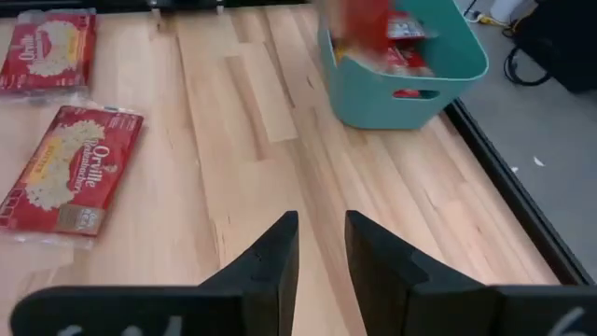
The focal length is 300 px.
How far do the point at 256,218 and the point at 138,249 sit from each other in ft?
0.420

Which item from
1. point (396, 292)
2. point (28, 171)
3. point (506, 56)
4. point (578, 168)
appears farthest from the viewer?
point (506, 56)

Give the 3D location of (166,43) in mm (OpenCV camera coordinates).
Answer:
(-206, -200, 477)

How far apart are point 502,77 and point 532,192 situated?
2.723ft

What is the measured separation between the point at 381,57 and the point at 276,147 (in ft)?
0.679

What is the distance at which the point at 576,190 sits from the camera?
60.93 inches

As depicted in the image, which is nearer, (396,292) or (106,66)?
(396,292)

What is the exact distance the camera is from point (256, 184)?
37.4 cm

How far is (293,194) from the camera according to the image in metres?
0.374

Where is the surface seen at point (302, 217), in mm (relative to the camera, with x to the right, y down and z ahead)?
(8, 56, 361)

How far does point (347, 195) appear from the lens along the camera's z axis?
0.385 metres

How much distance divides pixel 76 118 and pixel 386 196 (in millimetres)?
398

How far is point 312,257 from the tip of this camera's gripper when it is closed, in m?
0.242

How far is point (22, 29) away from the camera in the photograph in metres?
0.429

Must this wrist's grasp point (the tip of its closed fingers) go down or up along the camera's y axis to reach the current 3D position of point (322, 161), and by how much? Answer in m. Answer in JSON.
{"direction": "up", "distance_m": 0.030}

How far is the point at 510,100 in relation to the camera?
1.824 m

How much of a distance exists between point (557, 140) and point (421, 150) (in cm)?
183.1

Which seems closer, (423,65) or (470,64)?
(470,64)

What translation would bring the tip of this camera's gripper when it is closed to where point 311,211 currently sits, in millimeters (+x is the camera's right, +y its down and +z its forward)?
(7, 32, 257)

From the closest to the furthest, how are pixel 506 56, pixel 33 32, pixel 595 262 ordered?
pixel 33 32 < pixel 595 262 < pixel 506 56

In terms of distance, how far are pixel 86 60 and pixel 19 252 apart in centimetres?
26.8

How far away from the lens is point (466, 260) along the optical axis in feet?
1.187

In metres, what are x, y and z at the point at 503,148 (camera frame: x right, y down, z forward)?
(1.118, -0.112, 1.623)

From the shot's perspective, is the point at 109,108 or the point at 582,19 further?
the point at 582,19

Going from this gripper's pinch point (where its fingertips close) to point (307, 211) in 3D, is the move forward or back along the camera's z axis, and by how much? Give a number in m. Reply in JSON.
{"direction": "forward", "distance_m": 0.256}

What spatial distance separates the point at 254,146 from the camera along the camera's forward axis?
40.2cm

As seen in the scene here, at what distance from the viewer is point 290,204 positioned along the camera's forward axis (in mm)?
367
